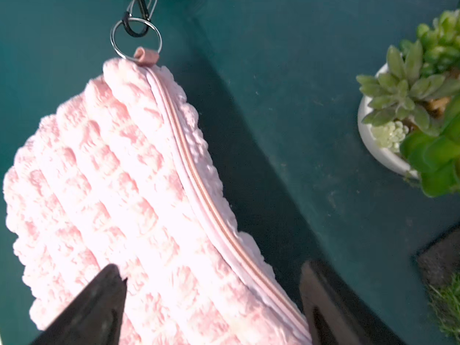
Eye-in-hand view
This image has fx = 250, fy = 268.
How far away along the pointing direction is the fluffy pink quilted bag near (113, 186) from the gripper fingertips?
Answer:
Approx. 3.0 in.
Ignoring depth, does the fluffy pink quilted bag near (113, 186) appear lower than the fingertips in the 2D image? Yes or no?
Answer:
No.
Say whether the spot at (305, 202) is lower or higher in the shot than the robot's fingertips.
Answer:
Higher.
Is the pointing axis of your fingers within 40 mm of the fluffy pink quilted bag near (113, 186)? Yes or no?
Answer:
No.
